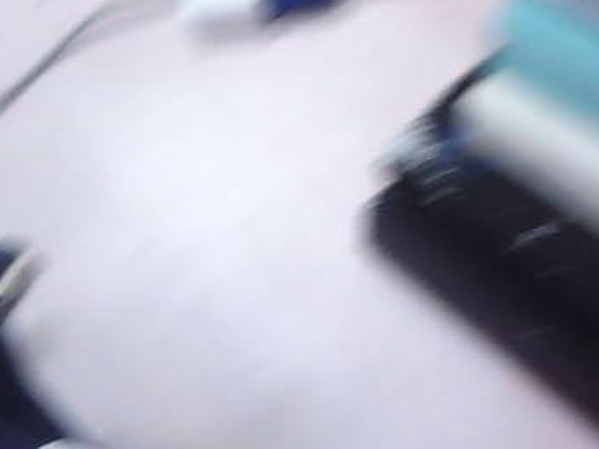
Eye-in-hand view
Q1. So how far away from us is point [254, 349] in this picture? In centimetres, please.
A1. 30.1

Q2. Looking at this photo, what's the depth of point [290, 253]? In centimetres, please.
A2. 32.3

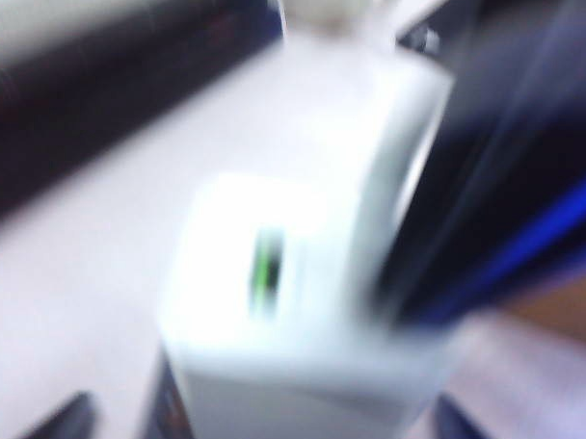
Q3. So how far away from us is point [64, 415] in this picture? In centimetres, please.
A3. 8.9

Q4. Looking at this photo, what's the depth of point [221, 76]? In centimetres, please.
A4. 28.4

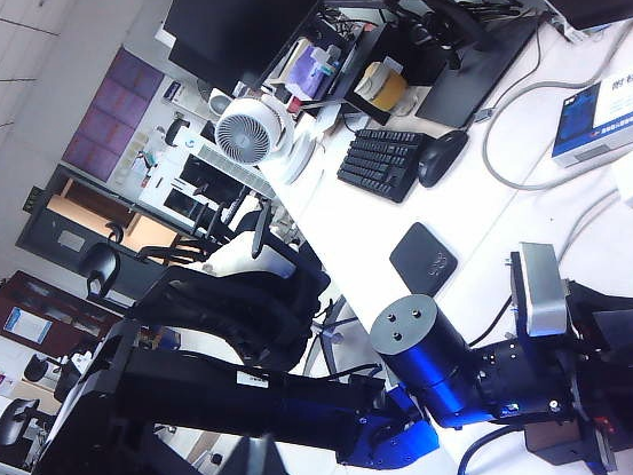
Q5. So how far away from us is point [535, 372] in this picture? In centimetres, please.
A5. 37.8

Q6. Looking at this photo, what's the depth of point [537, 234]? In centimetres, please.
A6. 64.4

